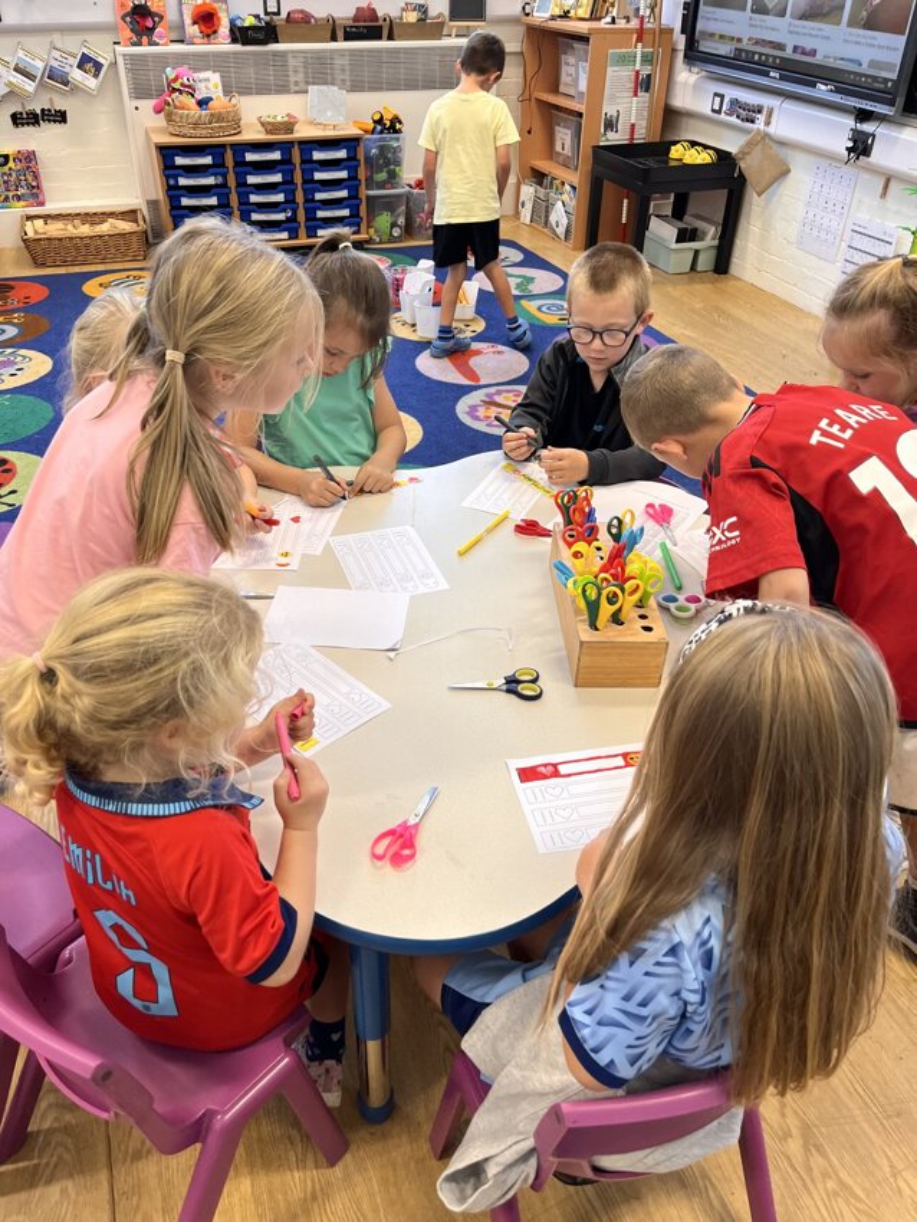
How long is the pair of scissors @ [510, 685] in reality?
Roughly 0.13 m.
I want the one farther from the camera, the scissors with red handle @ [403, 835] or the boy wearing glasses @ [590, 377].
The boy wearing glasses is deeper.
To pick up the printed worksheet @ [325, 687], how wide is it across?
0.18 m or so.
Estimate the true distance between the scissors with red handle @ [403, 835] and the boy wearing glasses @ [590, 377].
Estimated: 1.34 m.
